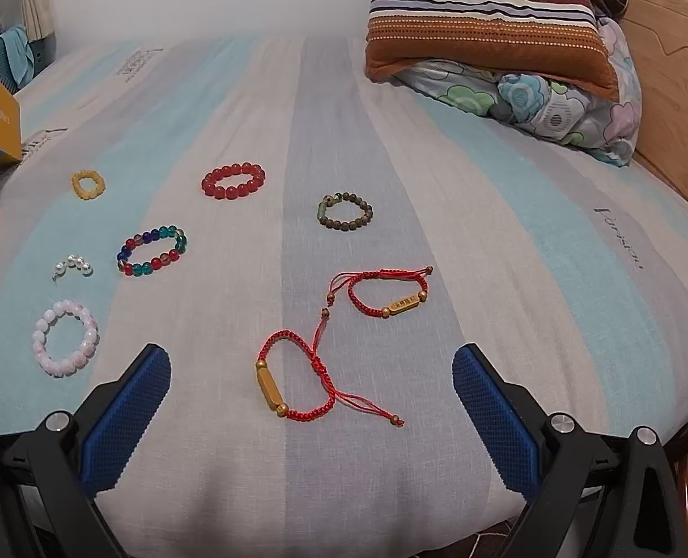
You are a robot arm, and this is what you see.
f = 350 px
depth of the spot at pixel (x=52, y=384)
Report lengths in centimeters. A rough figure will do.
19 cm

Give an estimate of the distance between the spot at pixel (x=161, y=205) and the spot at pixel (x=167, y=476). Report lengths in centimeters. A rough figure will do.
28 cm

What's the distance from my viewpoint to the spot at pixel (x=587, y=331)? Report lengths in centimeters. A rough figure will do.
29 cm

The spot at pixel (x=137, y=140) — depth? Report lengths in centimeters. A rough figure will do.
46 cm

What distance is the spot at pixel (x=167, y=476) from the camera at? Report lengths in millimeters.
173 mm

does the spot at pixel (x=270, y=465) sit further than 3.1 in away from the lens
Yes

